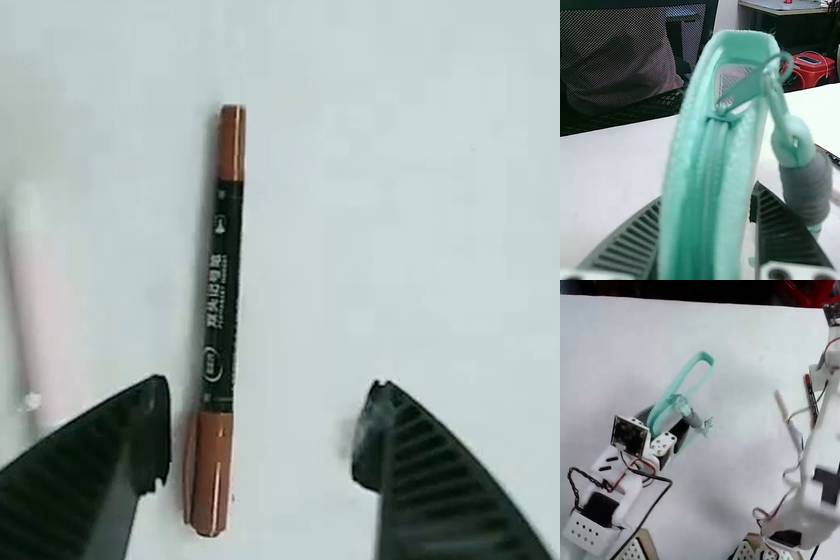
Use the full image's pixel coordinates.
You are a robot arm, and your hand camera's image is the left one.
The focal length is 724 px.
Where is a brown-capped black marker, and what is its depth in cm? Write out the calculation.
Pixel: (216, 299)
Edges: (205, 536), (223, 108)
Size in pixels = sqrt((223 - 205)^2 + (536 - 108)^2) = 428 px
Actual size: about 14.5 cm
Distance = focal length * actual size / size in pixels = 724 * 14.5 / 428 = 24.5 cm
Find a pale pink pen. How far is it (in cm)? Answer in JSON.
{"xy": [43, 318], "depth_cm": 24.0}
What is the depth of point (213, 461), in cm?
24.5
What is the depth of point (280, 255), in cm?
25.5
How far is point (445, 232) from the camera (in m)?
0.267
